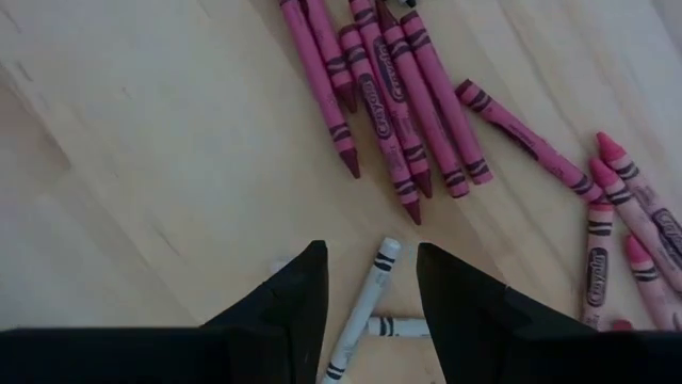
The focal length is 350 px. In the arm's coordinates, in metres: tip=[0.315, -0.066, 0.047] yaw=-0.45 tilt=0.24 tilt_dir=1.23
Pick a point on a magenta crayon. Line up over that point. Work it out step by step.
Magenta crayon: pixel (352, 41)
Where the gripper would land: (370, 219)
Error right in the picture ~ -0.008 m
Error up in the picture ~ 0.077 m
Picture right, in the arm's axes = (cos(yaw), sin(yaw)) = (cos(-0.45), sin(-0.45)) = (0.900, -0.435)
Picture up, in the arm's axes = (-sin(yaw), cos(yaw)) = (0.435, 0.900)
Move = error right * picture right + error up * picture up = -0.008 * (0.900, -0.435) + 0.077 * (0.435, 0.900) = (0.026, 0.073) m
Target = tip + move = (0.315, -0.066) + (0.026, 0.073) = (0.341, 0.007) m
Distance to move = sqrt(0.026**2 + 0.073**2) = 0.077 m
Already lined up (within 0.02 m)? 0.077 >= 0.02, so no
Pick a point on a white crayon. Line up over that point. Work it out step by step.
White crayon: pixel (389, 251)
Where the gripper would land: (370, 219)
Error right in the picture ~ 0.009 m
Error up in the picture ~ -0.014 m
Picture right, in the arm's axes = (cos(yaw), sin(yaw)) = (cos(-0.45), sin(-0.45)) = (0.900, -0.435)
Picture up, in the arm's axes = (-sin(yaw), cos(yaw)) = (0.435, 0.900)
Move = error right * picture right + error up * picture up = 0.009 * (0.900, -0.435) + (-0.014) * (0.435, 0.900) = (0.002, -0.017) m
Target = tip + move = (0.315, -0.066) + (0.002, -0.017) = (0.317, -0.083) m
Distance to move = sqrt(0.002**2 + (-0.017)**2) = 0.017 m
Already lined up (within 0.02 m)? 0.017 < 0.02, so yes
